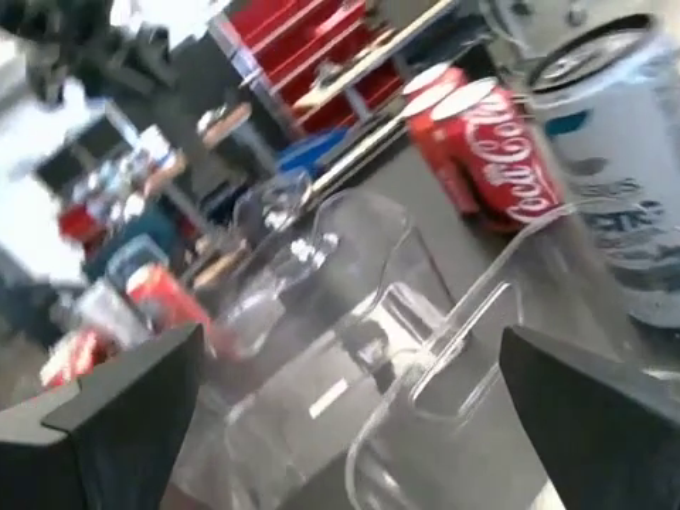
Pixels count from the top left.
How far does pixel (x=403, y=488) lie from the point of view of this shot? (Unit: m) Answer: About 0.269 m.
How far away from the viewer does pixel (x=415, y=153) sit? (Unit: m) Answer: About 0.714 m.
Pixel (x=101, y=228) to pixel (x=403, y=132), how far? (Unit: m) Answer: About 2.203 m.
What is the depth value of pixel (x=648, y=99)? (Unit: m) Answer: About 0.192 m.
